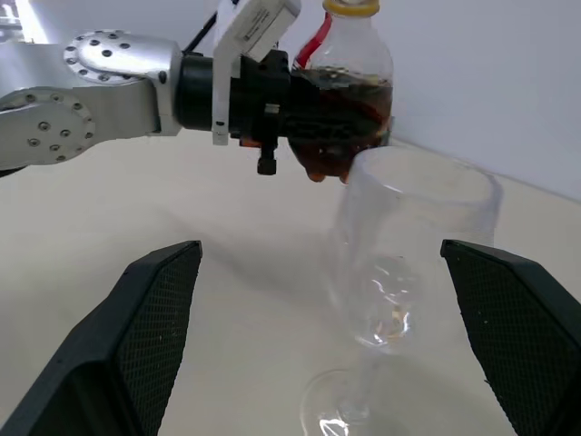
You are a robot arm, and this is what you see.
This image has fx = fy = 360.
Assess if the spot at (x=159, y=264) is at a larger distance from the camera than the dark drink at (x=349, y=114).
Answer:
no
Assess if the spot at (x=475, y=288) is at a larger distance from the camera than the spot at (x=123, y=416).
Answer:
yes
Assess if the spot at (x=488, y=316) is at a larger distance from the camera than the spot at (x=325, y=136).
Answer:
no
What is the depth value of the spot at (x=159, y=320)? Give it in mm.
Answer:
72 mm
